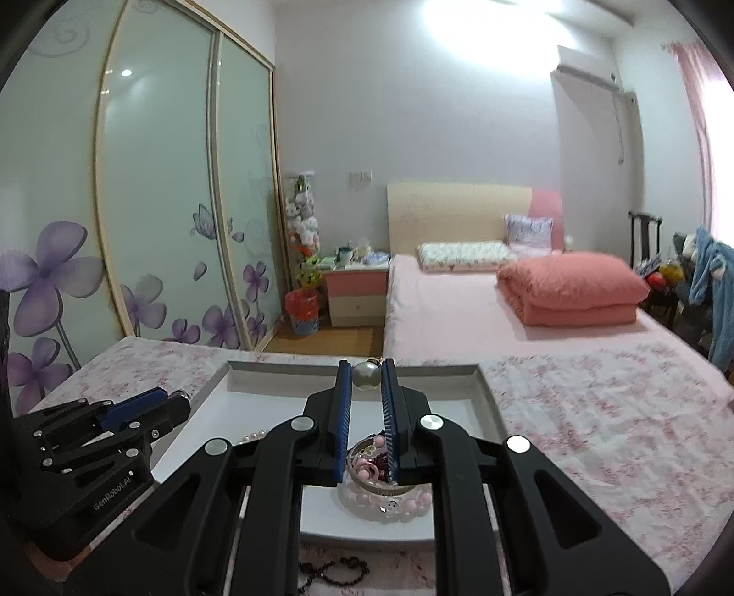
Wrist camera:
### Looking at this photo, what's the depth of point (340, 97)?
A) 185.1 cm
B) 394.2 cm
A

### Next: the large pearl bead at (366, 376) or the tray at (491, 406), which is closer to the camera?
A) the large pearl bead
B) the tray
A

### Please report the distance between the lens and point (212, 87).
A) 62.0 cm
B) 110.6 cm
B

